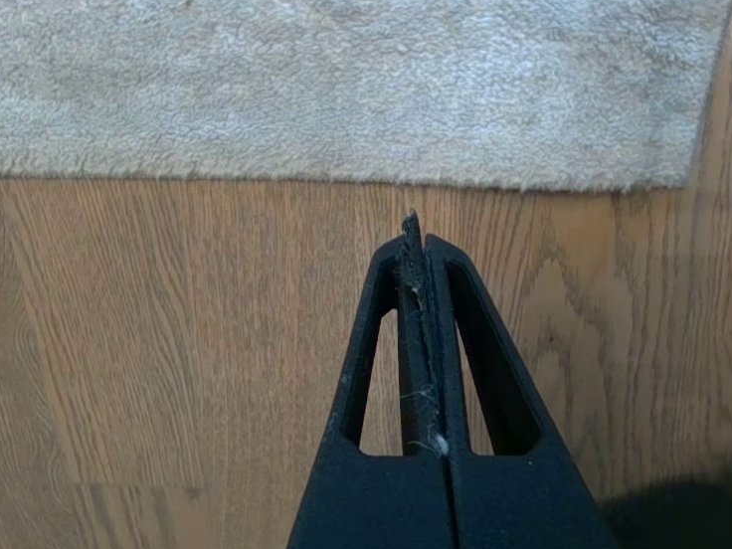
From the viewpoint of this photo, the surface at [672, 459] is 544 mm away.
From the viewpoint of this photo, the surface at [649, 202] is 458 mm away.
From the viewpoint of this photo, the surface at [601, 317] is 494 mm away.
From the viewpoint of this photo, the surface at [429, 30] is 405 mm away.
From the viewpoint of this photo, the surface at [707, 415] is 526 mm away.
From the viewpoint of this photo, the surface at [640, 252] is 472 mm away.
